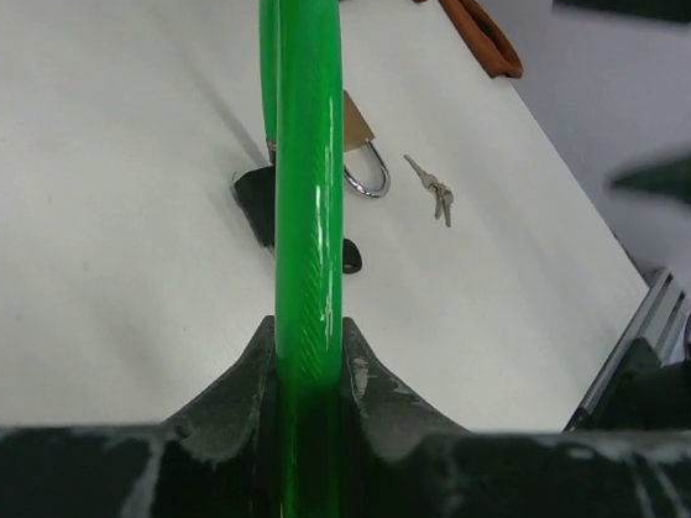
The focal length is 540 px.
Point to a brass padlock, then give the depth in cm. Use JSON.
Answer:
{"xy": [361, 136], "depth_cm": 45.3}

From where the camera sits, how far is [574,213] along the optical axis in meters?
0.671

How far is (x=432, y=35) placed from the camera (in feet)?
2.126

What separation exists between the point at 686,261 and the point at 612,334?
255 millimetres

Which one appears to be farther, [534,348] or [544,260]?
[544,260]

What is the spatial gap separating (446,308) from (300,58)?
1.196 feet

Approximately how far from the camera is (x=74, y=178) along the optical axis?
294mm

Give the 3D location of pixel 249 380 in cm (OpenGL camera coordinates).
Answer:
(-1.8, -2.2, -9.7)

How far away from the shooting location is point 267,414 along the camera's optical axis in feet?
0.279

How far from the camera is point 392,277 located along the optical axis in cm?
42.0

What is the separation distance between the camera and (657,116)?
716mm

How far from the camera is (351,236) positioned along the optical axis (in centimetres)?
41.2

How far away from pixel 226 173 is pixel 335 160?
28.3cm

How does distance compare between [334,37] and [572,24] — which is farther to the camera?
[572,24]

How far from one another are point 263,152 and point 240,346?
153 millimetres

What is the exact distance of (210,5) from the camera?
42.8cm

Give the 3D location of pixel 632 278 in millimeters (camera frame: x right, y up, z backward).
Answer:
(362, -25, -693)

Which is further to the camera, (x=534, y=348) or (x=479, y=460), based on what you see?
(x=534, y=348)
